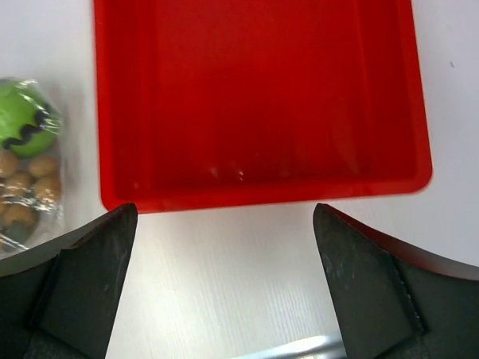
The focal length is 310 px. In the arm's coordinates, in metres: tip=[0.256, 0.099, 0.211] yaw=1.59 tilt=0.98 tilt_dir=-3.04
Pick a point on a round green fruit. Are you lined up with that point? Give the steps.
Round green fruit: pixel (13, 117)
Where the gripper would land, going straight down: (243, 208)
Error right in the picture ≈ -0.220 m
Error up in the picture ≈ 0.088 m
Picture right, in the arm's axes = (cos(yaw), sin(yaw)) = (cos(1.59), sin(1.59)) = (-0.019, 1.000)
Picture up, in the arm's axes = (-sin(yaw), cos(yaw)) = (-1.000, -0.019)
Move = error right · picture right + error up · picture up = -0.220 · (-0.019, 1.000) + 0.088 · (-1.000, -0.019) = (-0.084, -0.222) m
New position = tip + move = (0.256, 0.099) + (-0.084, -0.222) = (0.172, -0.123) m
Distance to move = √((-0.084)² + (-0.222)²) = 0.237 m
Lined up (within 0.02 m)? 0.237 ≥ 0.02, so no
